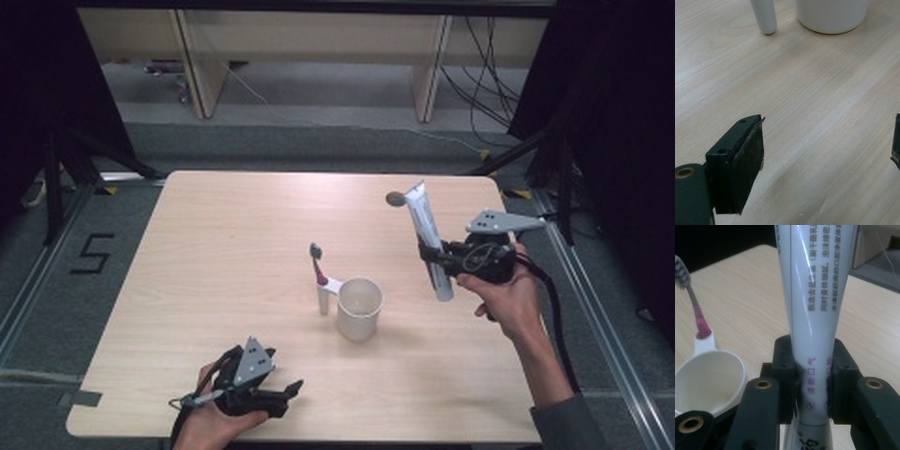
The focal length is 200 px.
Q: Please report the distance between the lens and the spot at 895,210. A rough figure will do.
A: 4 in.
Q: Please report the distance between the lens and the spot at 812,111. A rough figure will do.
A: 6 in.
Q: Please report the distance between the lens and the cup near 832,14. A rough figure will do.
A: 7 in.
Q: Please report the distance between the lens and the spot at 690,143. A rough figure will do.
A: 6 in.
Q: Please report the distance between the lens and the spot at 845,169. A rough figure will do.
A: 5 in.
Q: Please report the distance between the lens and the spot at 750,102. A rough figure will do.
A: 6 in.
Q: How far back from the lens is the spot at 744,66? A rough figure will do.
A: 7 in.
Q: how far away is the spot at 846,154 from the cup near 832,14
A rough figure will do.
A: 5 in.
